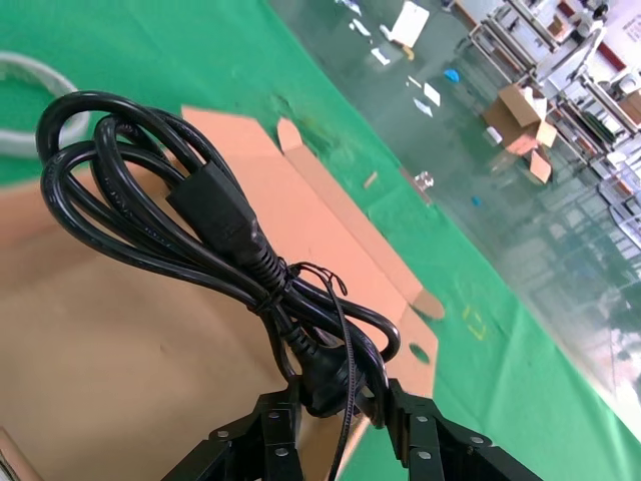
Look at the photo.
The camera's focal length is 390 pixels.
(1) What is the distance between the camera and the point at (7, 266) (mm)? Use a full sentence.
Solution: Looking through the camera, the point at (7, 266) is about 240 mm away.
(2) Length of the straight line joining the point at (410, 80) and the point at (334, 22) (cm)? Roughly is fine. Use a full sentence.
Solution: The distance separating the point at (410, 80) and the point at (334, 22) is roughly 88 cm.
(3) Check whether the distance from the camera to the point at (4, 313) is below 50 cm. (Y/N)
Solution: Y
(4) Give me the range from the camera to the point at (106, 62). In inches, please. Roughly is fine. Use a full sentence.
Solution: The z-distance from the camera to the point at (106, 62) is 15 in.
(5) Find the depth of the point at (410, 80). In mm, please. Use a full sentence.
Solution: The camera is separated from the point at (410, 80) by 3695 mm.
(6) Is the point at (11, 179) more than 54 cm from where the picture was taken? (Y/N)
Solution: N
